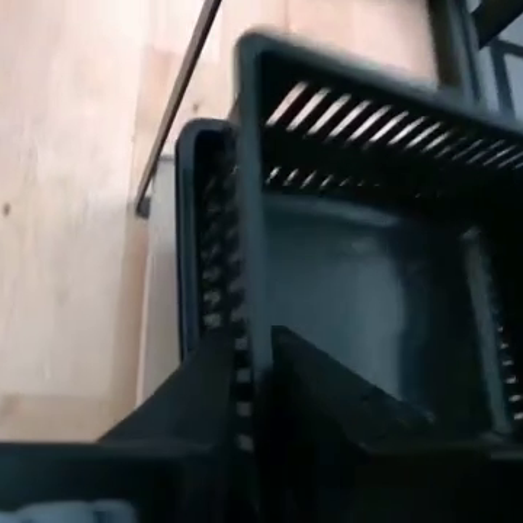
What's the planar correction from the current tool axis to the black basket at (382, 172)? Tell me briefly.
Correction is 5.9 cm right and 2.5 cm up.
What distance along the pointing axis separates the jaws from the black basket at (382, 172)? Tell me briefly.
The black basket at (382, 172) is 8.7 cm ahead.
